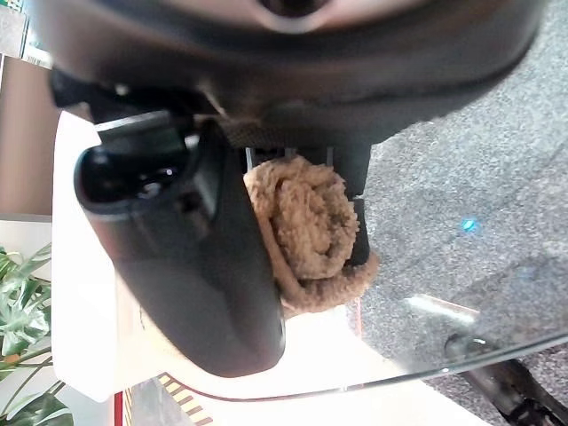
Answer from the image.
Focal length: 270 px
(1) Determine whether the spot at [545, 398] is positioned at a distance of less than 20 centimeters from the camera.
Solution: no
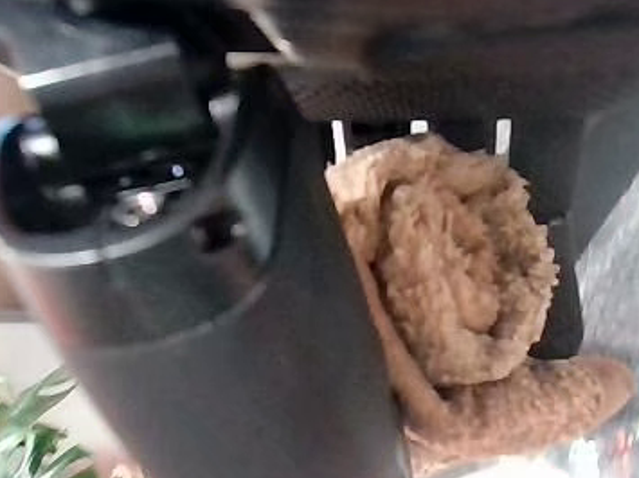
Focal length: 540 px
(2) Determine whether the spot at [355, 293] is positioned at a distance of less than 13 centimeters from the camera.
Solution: yes
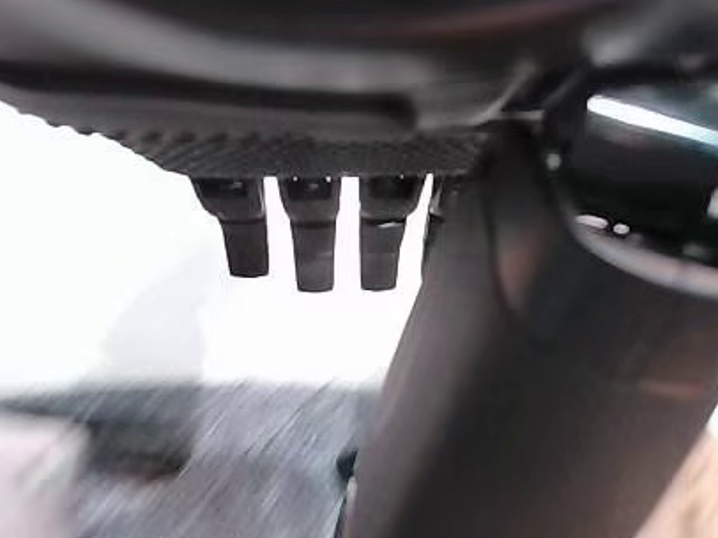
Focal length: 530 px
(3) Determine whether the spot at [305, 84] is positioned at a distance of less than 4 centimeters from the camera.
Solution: no
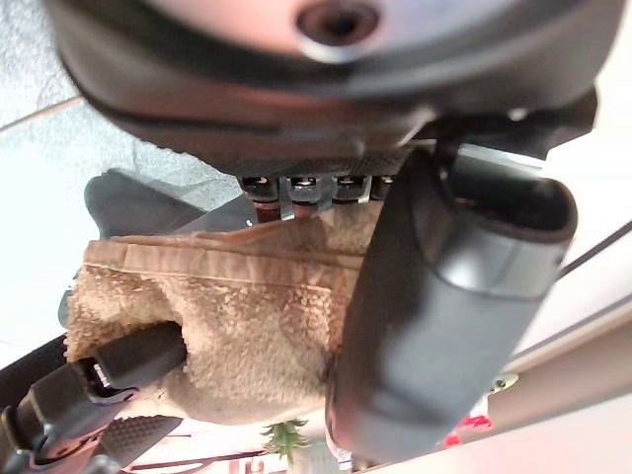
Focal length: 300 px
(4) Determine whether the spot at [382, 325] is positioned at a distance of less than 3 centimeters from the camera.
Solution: no
